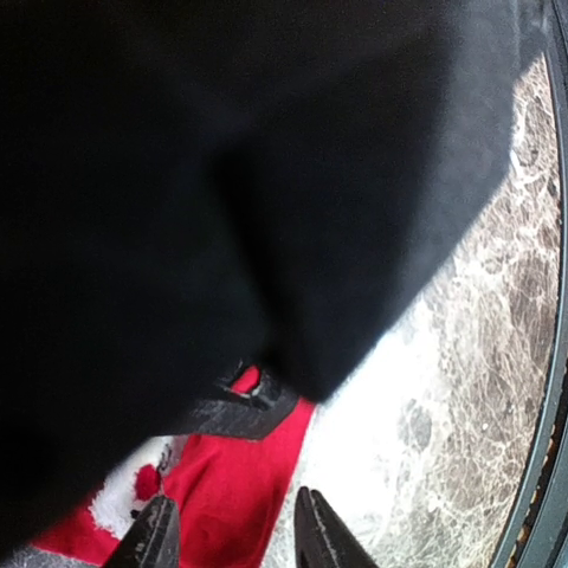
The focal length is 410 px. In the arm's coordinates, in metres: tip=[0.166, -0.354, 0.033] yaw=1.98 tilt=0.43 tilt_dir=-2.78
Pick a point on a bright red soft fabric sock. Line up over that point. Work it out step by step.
Bright red soft fabric sock: pixel (228, 484)
Where the gripper would land: (232, 472)
Offset right in the image ≈ -0.001 m
Offset up in the image ≈ -0.005 m
Image right, in the arm's axes = (cos(yaw), sin(yaw)) = (cos(1.98), sin(1.98)) = (-0.398, 0.917)
Image up, in the arm's axes = (-sin(yaw), cos(yaw)) = (-0.917, -0.398)
Move = offset right × image right + offset up × image up = -0.001 × (-0.398, 0.917) + (-0.005) × (-0.917, -0.398) = (0.005, 0.001) m
New position = tip + move = (0.166, -0.354) + (0.005, 0.001) = (0.171, -0.353) m
Length of the move = √(0.005² + 0.001²) = 0.005 m
Lined up already (within 0.02 m)? 0.005 < 0.02, so yes
